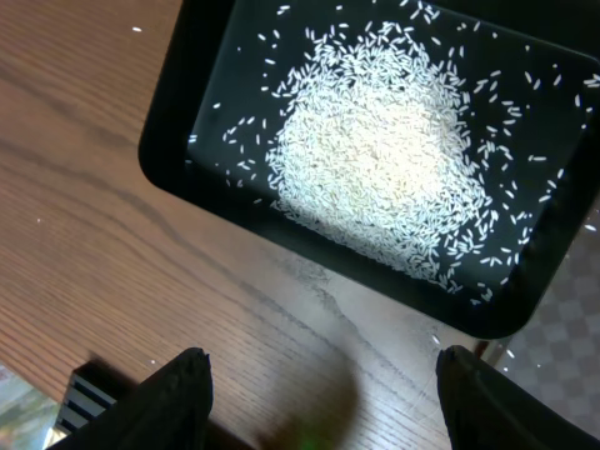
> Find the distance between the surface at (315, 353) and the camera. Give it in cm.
30.6 cm
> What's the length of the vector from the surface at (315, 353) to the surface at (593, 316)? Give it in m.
0.187 m
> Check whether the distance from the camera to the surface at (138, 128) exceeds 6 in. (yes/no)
yes
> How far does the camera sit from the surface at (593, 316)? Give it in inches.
9.6 in
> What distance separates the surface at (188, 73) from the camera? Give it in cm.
28.7 cm
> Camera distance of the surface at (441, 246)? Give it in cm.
26.6 cm
